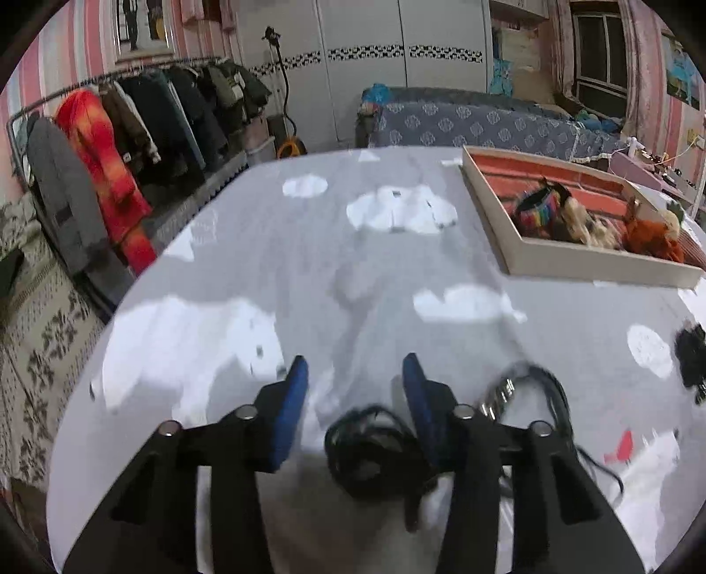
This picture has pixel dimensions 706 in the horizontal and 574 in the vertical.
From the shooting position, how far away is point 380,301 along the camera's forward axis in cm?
18.2

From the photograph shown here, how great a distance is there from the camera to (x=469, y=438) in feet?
0.20

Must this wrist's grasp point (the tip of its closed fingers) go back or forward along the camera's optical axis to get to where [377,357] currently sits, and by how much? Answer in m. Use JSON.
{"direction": "forward", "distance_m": 0.022}

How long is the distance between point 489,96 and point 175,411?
369.9cm

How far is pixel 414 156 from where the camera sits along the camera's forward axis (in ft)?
1.24

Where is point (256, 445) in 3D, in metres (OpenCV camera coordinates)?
(-0.027, 0.044, 0.064)

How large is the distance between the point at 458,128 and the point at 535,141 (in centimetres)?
50.8

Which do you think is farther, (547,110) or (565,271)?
(547,110)

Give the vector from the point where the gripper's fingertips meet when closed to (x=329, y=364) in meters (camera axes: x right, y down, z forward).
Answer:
(-0.014, 0.008, 0.022)

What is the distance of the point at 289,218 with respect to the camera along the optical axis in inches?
10.76

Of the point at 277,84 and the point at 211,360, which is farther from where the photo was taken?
the point at 277,84

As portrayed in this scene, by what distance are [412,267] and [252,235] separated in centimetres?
16.3

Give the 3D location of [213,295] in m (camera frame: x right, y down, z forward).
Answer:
(-0.116, 0.004, 0.204)

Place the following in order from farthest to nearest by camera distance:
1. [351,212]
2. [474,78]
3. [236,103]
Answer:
[474,78] → [236,103] → [351,212]

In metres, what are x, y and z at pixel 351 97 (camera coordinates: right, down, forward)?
(-0.031, -2.306, 2.665)

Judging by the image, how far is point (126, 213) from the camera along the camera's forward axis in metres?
0.76

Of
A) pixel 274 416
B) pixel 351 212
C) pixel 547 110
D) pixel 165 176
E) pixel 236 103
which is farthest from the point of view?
pixel 547 110

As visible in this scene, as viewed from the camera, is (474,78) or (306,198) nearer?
(306,198)

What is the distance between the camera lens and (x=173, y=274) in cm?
22.8

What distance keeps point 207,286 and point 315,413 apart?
0.492ft

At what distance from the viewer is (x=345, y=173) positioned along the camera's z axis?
1.137 feet

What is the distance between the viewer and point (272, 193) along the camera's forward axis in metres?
0.33

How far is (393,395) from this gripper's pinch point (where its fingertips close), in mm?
30

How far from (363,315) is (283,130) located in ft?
10.38

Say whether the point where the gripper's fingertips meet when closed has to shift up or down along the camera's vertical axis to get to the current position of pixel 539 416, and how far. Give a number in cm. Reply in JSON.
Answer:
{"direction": "down", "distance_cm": 3.4}

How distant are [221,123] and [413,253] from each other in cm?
203.1

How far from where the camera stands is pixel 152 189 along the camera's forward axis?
4.209 feet
